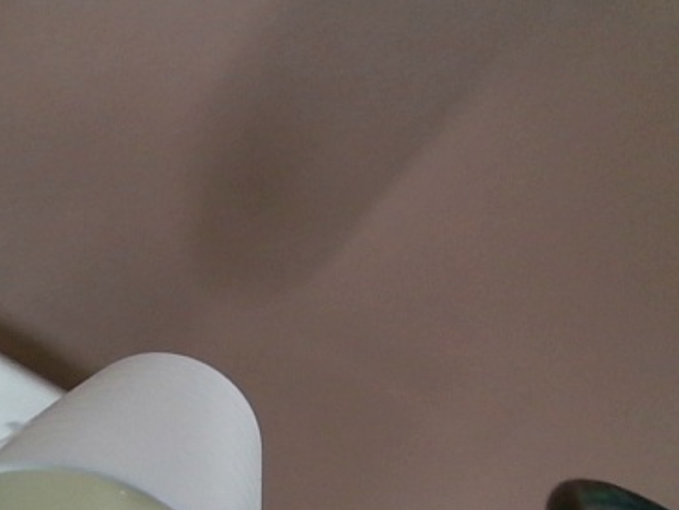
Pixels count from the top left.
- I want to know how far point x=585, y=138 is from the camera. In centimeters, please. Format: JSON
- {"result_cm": 30.7}
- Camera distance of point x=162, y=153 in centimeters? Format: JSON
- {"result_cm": 27.2}
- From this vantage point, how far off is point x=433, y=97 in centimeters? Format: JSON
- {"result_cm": 28.8}
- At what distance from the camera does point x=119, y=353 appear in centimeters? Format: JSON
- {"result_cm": 29.2}
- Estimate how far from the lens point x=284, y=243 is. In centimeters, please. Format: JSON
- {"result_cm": 29.4}
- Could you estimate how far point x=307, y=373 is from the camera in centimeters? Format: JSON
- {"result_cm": 31.4}
